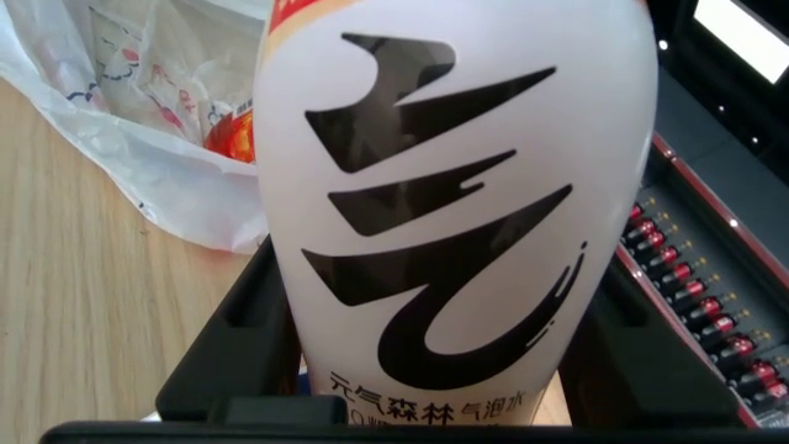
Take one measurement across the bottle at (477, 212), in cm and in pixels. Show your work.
True size ~ 6.1 cm
Opposite edges: (266, 212), (629, 212)
Apparent size = 629 - 266 = 363 px
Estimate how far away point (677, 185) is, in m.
1.788
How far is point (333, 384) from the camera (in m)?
0.084
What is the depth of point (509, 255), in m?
0.063
